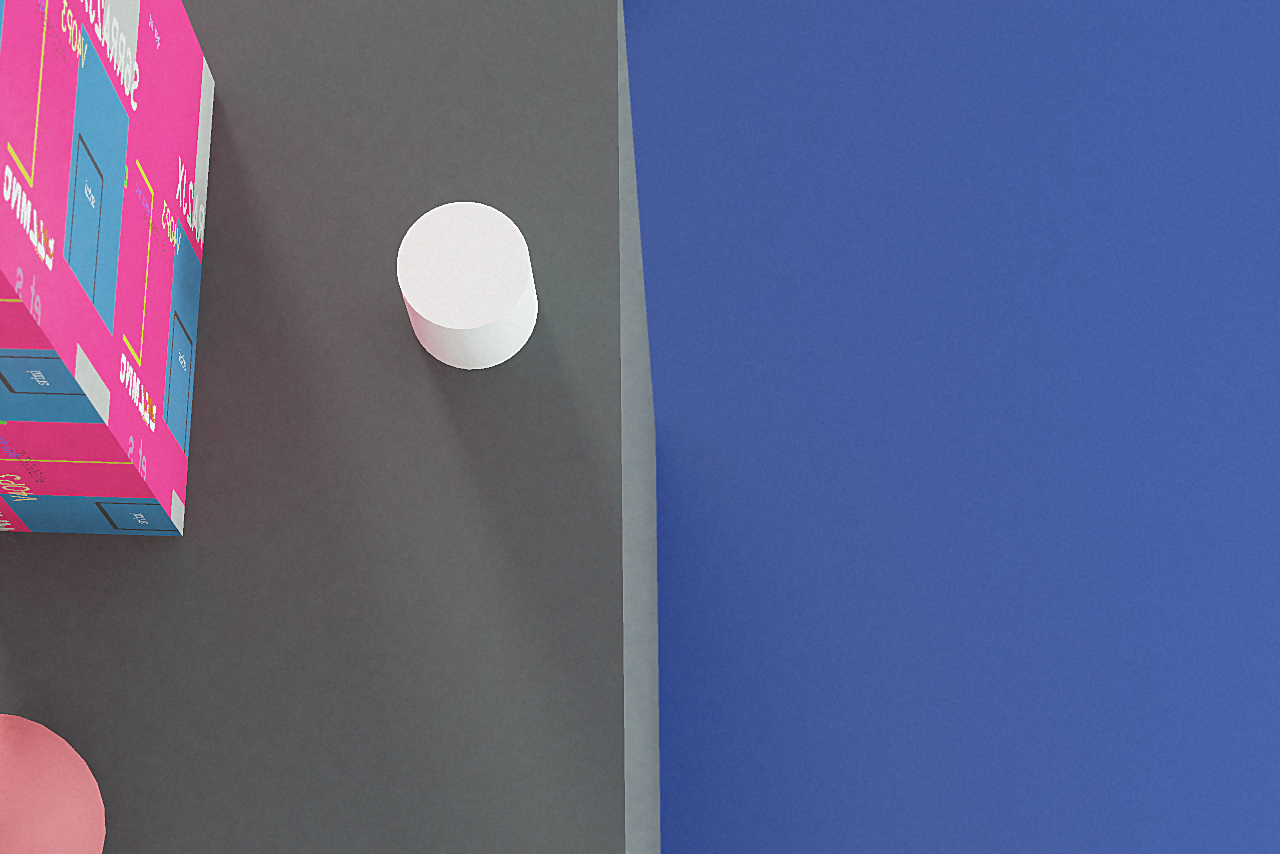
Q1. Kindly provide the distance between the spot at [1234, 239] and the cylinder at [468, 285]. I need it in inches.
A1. 19.0

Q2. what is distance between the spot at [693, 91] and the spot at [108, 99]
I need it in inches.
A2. 20.9

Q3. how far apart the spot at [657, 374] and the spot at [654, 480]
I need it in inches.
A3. 1.9

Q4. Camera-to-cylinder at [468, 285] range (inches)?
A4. 24.4

